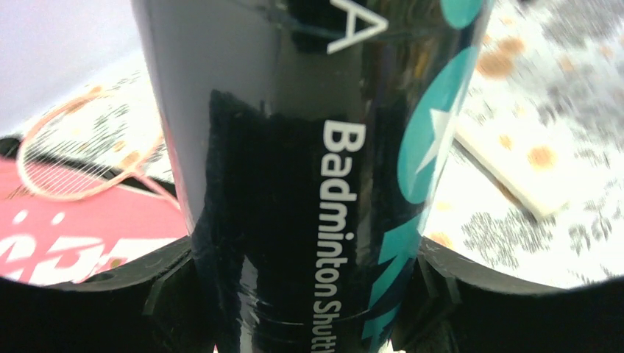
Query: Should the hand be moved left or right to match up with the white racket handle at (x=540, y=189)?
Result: right
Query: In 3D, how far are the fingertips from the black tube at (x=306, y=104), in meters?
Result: 0.103 m
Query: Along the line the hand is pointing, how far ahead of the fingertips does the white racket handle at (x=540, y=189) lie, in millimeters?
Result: 95 mm
